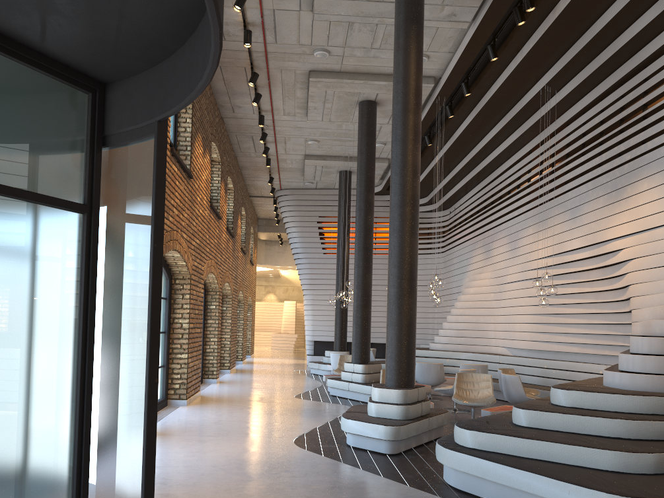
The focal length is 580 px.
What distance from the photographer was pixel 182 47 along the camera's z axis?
279cm

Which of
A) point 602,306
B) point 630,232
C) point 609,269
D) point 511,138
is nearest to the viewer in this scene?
point 630,232

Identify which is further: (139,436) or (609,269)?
(609,269)

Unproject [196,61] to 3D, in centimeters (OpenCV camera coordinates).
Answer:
(-58, -80, 259)

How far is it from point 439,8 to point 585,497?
23.0 feet

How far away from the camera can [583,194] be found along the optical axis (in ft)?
32.5

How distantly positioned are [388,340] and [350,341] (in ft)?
42.2

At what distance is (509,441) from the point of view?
4.91 m

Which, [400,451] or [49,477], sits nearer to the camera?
[49,477]

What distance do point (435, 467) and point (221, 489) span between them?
91.1 inches

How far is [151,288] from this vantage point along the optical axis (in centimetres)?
285

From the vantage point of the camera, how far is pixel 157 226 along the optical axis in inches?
114

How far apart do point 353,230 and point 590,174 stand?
11091 mm

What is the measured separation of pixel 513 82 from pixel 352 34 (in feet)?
9.77

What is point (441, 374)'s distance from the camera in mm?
11576

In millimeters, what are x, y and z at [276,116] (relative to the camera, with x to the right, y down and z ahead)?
(-1259, -2973, 13551)

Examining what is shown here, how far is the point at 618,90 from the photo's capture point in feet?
30.1

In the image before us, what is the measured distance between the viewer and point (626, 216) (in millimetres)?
8525

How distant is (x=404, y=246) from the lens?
23.8 feet

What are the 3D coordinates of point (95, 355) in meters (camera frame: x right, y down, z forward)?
(-1.29, 0.58, 3.11)

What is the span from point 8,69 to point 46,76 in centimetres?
20

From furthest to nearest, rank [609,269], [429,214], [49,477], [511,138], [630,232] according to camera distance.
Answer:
[429,214] → [511,138] → [609,269] → [630,232] → [49,477]
